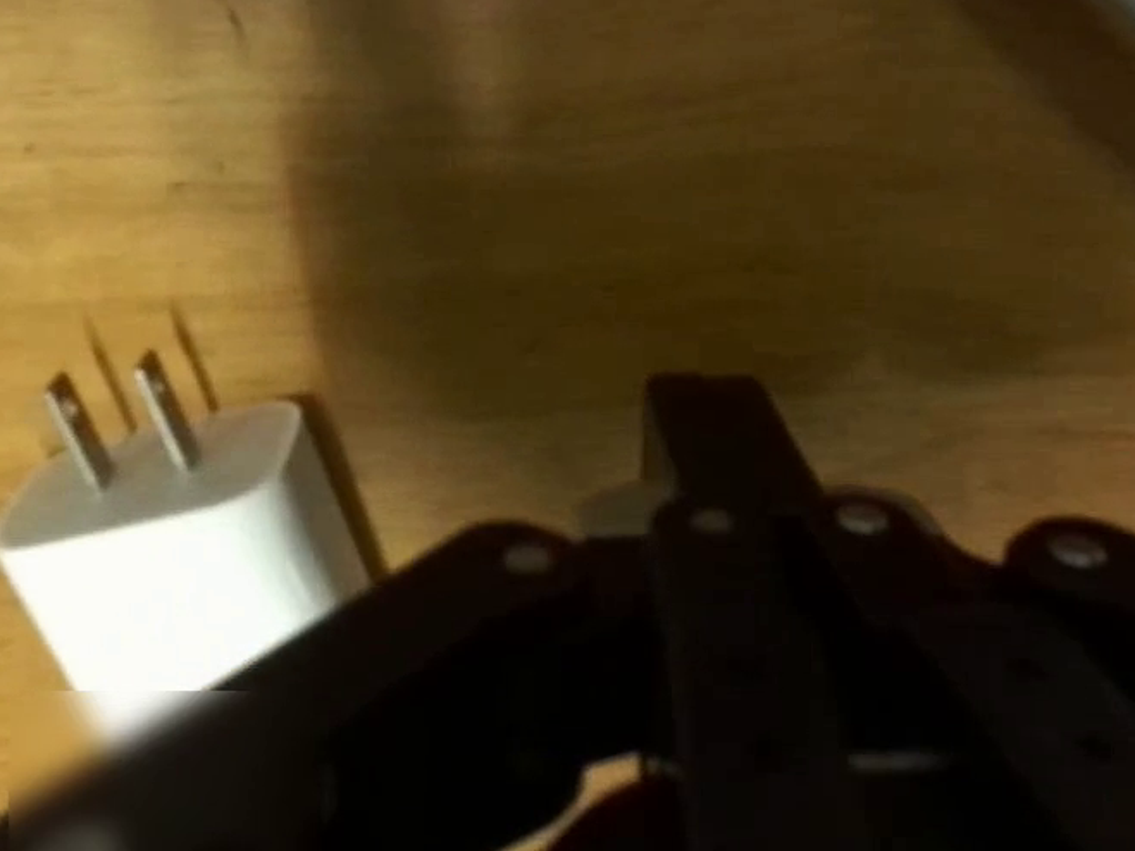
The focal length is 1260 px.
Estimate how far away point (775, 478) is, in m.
0.128
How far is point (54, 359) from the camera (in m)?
0.182
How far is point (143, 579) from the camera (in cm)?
16.8
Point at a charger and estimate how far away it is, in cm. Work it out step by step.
Position in the image: (171, 567)
Endpoints: (16, 594), (316, 435)
Size in pixels = √((316 - 16)² + (594 - 435)²) = 340 px
Physical size ≈ 4.5 cm
Depth = focal length · physical size / size in pixels = 1260 · 4.5 / 340 = 16.7 cm
